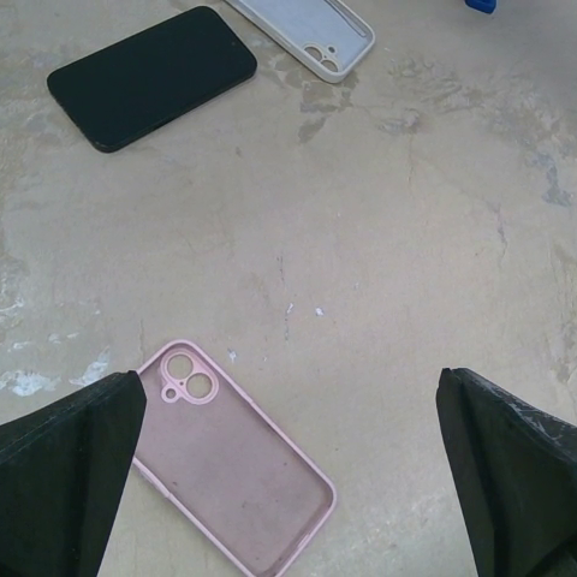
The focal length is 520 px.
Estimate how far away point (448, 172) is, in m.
0.45
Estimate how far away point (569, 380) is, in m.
0.43
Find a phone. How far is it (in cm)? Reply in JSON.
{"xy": [140, 83], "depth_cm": 37.8}
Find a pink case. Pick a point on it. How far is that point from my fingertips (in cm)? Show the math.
Where the fingertips would meet: at (291, 381), depth ≈ 14.8 cm
Pink case: at (216, 457), depth ≈ 32.8 cm
Ahead = object depth - fingertip depth = 32.8 - 14.8 = 18.0 cm
Right of the fingertips ≈ -5.7 cm
Down from the fingertips ≈ 7.9 cm
Total distance = √(ahead² + right² + down²) = √(18.0² + (-5.7)² + 7.9²) = 20.5 cm
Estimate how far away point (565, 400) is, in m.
0.42
